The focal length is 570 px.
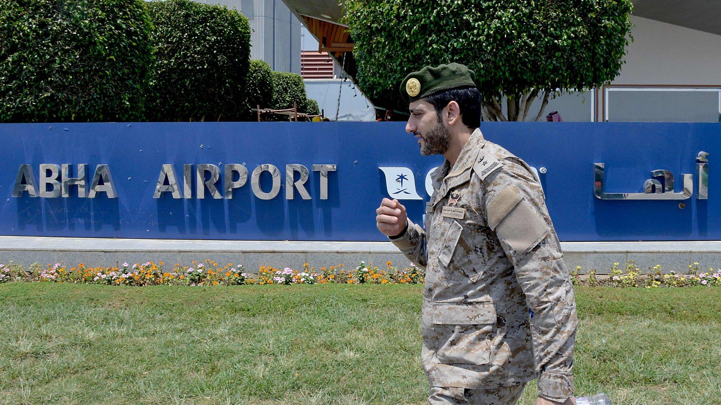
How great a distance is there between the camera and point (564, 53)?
8.25 metres

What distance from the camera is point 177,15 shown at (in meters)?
14.2

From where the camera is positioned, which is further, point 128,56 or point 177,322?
point 128,56

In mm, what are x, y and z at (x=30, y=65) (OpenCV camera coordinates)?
(-4438, -1847, 7695)

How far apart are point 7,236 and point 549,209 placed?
734cm

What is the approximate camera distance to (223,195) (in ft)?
25.0

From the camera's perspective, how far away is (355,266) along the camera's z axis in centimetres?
680

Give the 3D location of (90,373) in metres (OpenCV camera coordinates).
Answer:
(-1.79, 1.14, 3.80)

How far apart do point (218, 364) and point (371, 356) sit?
1.07 metres

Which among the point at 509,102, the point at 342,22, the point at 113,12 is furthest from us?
the point at 342,22

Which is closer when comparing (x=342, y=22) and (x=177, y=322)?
(x=177, y=322)

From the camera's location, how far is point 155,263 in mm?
6938

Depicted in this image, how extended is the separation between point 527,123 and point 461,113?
570 centimetres

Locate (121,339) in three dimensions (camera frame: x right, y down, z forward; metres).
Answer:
(-1.86, 1.06, 4.46)

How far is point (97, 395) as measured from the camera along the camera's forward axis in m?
3.50

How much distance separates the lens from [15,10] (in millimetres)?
7668

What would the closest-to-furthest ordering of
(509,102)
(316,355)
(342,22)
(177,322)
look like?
(316,355) < (177,322) < (509,102) < (342,22)

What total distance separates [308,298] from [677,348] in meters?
3.13

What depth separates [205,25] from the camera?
566 inches

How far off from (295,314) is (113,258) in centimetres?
303

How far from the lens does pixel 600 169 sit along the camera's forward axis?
7.29 meters

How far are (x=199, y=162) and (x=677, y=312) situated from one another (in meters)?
5.79

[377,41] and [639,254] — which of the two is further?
[377,41]
